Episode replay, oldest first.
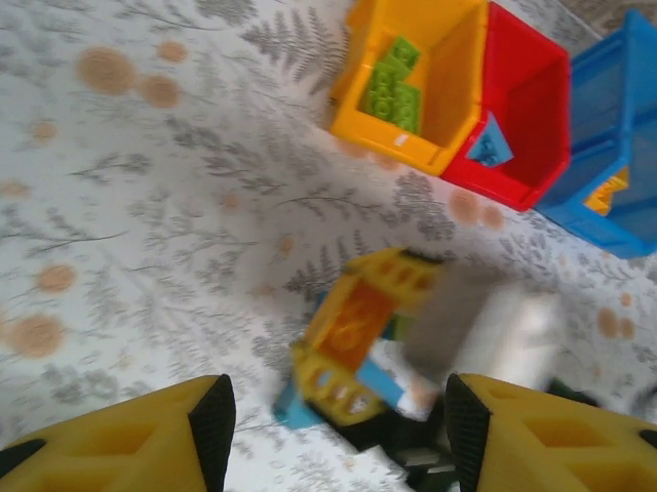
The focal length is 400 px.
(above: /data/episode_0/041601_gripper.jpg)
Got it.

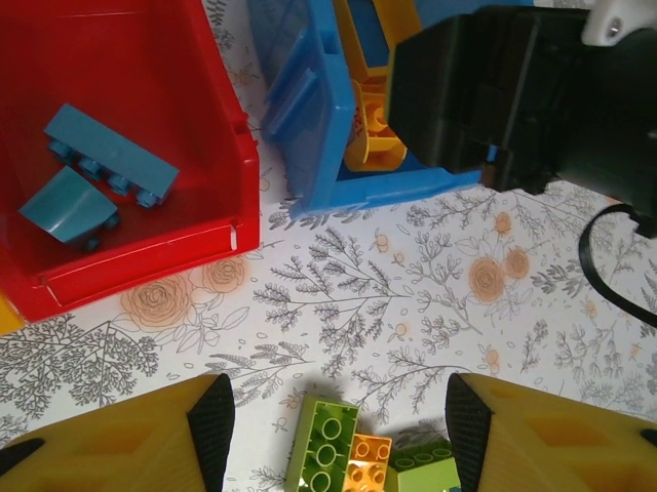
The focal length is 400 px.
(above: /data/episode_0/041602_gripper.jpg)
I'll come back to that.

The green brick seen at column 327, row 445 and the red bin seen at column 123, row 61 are 10.7 inches apart.
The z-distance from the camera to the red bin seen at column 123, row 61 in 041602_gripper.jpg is 9.7 inches.
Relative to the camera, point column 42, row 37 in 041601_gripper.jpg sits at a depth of 11.5 inches.
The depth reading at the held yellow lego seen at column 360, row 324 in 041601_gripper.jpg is 8.5 inches.
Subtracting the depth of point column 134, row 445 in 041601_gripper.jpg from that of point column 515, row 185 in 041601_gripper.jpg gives 13.6 inches.
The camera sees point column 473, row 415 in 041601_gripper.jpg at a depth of 3.0 inches.
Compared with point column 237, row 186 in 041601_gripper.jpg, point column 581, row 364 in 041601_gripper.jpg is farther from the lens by 5.4 inches.
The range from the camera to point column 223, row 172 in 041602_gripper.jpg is 8.8 inches.
